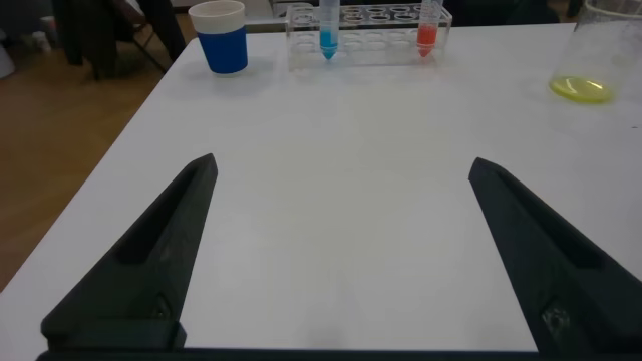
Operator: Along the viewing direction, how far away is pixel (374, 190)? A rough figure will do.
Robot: Close to 31 centimetres.
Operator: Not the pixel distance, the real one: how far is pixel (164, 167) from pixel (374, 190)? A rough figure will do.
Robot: Looks like 22 centimetres.
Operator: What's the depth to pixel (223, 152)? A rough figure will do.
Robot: I'd say 36 centimetres.
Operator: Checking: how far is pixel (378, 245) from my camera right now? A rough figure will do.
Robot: The camera is 27 centimetres from pixel (378, 245).
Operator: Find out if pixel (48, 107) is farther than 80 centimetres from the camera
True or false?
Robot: true
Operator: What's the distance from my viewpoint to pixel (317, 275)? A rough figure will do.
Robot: It's 25 centimetres away.
